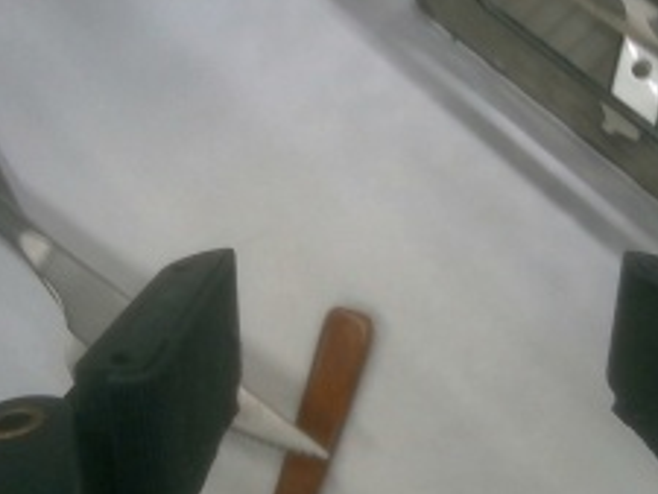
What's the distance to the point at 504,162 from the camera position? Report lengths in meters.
0.212 m
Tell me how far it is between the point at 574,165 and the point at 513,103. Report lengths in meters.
0.031 m
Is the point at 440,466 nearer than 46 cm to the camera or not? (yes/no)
yes
